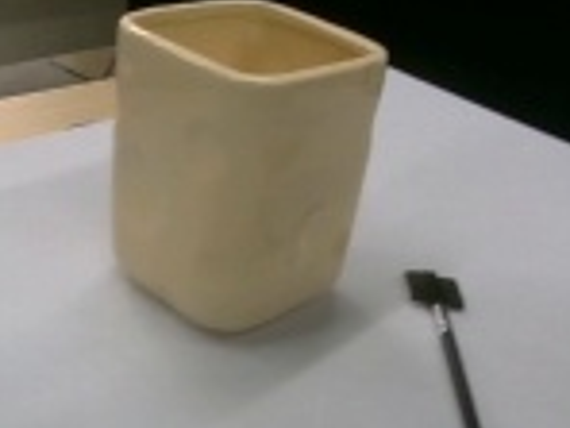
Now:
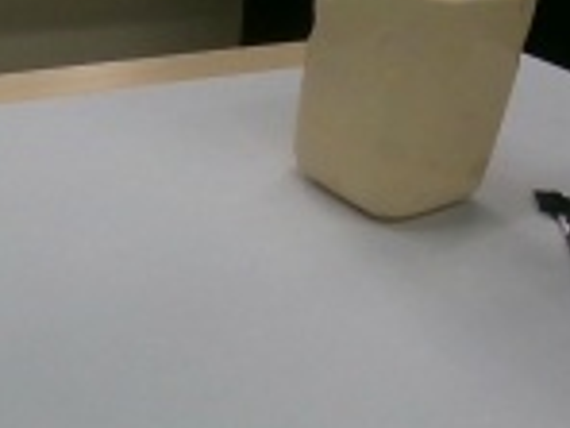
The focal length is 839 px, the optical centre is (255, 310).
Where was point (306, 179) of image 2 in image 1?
[130, 282]
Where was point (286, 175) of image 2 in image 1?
[108, 275]
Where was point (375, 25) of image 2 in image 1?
[184, 110]
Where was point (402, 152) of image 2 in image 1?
[232, 260]
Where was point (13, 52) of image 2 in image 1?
out of view
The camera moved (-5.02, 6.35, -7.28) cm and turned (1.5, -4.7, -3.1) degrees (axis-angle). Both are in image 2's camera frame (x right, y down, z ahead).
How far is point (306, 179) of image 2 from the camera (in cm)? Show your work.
Match in image 1: (130, 282)
Lens distortion: small
Without the rotation = (130, 282) rotated by (-1.5, 4.7, 3.1) degrees = (201, 299)
Parallax in y = 299 - 179 = 120 px
Pixels from centre = 299 - 310 = -11 px
Depth = (focal length × move down - pixels from centre × move ahead) / parallax = (839 × 6.35 - (-11) × (-7.28)) / 120 = (5327.65 - 80.08) / 120 = 5247.57 / 120 = 43.7 cm
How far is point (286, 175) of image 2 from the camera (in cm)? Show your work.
Match in image 1: (108, 275)
Lens distortion: small
Without the rotation = (108, 275) rotated by (-1.5, 4.7, 3.1) degrees = (180, 291)
Parallax in y = 291 - 175 = 116 px
Pixels from centre = 291 - 310 = -19 px
Depth = (focal length × move down - pixels from centre × move ahead) / parallax = (839 × 6.35 - (-19) × (-7.28)) / 116 = (5327.65 - 138.32) / 116 = 5189.33 / 116 = 44.7 cm
